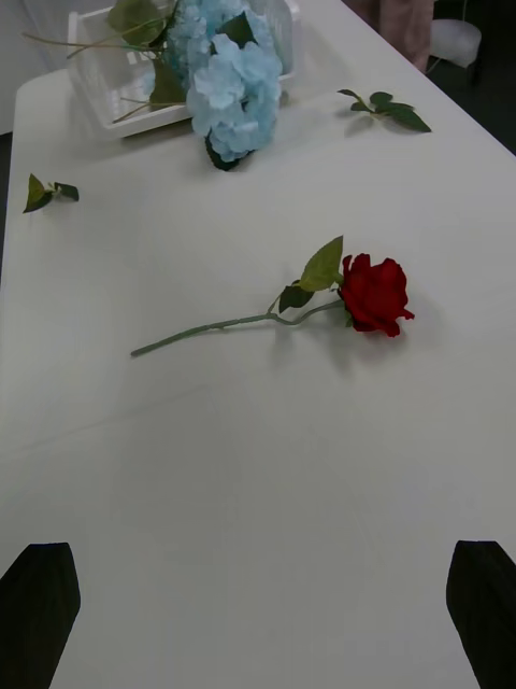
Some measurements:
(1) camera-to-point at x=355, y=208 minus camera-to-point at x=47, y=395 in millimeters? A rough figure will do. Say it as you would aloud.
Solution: eighty-two millimetres
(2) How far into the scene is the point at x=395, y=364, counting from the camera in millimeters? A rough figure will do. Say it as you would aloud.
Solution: four hundred thirty millimetres
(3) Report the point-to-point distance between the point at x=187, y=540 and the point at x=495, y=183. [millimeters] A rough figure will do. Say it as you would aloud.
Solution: five hundred sixty-one millimetres
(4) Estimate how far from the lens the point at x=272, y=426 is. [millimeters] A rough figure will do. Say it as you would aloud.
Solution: four hundred fifteen millimetres
